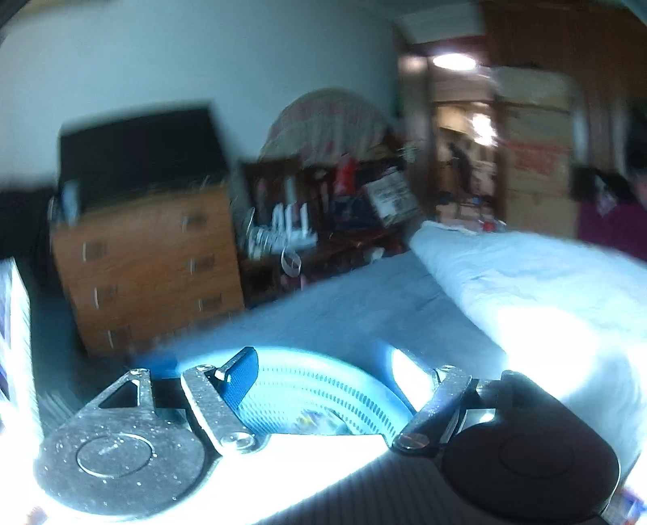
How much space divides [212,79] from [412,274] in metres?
1.56

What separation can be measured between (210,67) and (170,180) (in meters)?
0.79

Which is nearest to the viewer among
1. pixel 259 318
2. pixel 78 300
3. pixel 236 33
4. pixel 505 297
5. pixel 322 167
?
pixel 505 297

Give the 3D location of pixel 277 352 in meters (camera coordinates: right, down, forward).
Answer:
(-0.075, 0.114, 0.452)

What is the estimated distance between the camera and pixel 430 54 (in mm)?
2242

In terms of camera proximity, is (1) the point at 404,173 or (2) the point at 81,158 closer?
(2) the point at 81,158

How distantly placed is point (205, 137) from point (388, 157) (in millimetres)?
1377

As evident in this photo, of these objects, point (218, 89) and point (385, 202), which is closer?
point (218, 89)

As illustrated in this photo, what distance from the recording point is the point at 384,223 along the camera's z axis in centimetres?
202.1

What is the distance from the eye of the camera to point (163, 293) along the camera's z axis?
118.0 centimetres

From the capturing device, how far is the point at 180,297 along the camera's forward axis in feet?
4.05

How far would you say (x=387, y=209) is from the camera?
2026 millimetres

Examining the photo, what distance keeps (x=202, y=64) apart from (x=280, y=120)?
25.54 inches

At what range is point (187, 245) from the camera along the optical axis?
1.20 meters

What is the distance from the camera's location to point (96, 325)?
3.282ft

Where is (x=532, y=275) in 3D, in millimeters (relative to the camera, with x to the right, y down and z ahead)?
(560, -9, 683)

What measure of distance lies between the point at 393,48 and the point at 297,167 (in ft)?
5.80

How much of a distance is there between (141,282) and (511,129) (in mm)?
2048

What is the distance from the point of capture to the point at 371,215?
81.25 inches

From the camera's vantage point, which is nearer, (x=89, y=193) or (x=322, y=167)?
(x=89, y=193)

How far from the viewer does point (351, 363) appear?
59.2 cm

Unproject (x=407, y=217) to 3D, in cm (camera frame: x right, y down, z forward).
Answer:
(57.2, -42.3, 204.1)

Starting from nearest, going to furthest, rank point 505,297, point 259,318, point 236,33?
point 505,297 < point 259,318 < point 236,33
